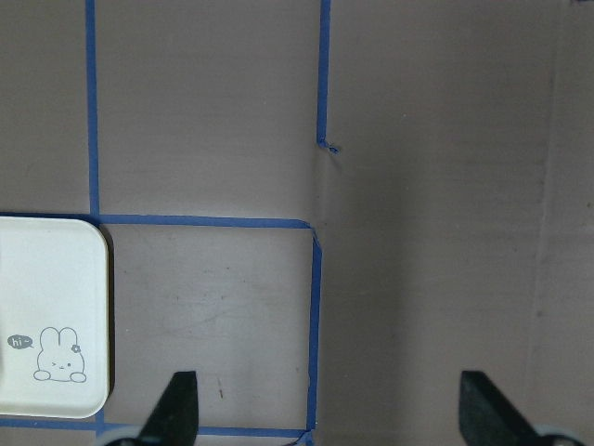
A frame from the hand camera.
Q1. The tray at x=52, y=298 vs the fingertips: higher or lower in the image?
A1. Higher.

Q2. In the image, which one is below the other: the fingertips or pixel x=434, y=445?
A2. Pixel x=434, y=445.

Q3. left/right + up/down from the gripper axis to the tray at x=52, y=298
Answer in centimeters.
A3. 28.7 cm to the left, 5.9 cm down.

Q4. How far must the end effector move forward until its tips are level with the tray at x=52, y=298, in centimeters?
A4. 30.6 cm.

